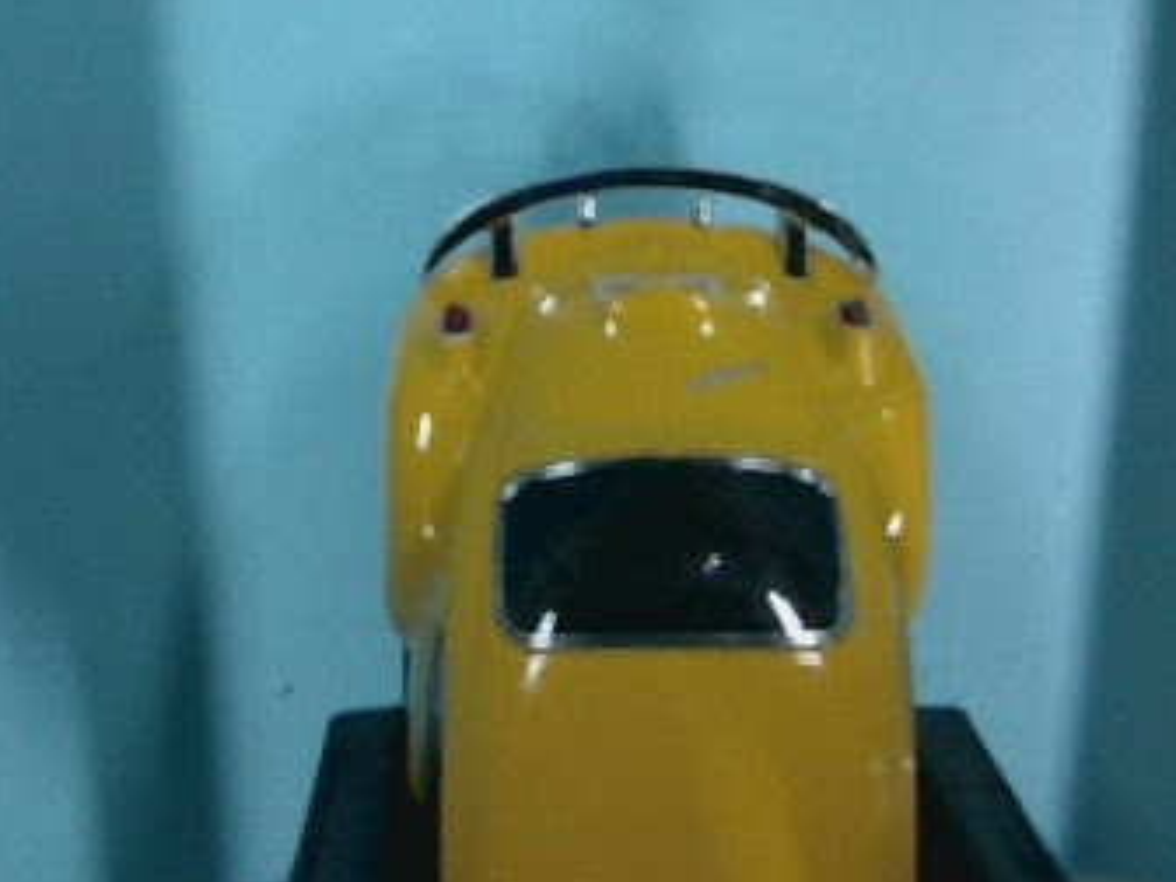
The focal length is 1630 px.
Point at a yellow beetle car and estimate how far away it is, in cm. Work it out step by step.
Pixel: (663, 446)
Endpoints: (393, 612), (911, 612)
Size in pixels = 911 - 393 = 518 px
Real size ≈ 4.3 cm
Depth = focal length * real size / size in pixels = 1630 * 4.3 / 518 = 13.5 cm
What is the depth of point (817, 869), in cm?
11.9
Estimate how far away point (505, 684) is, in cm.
12.1
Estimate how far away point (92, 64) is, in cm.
16.0
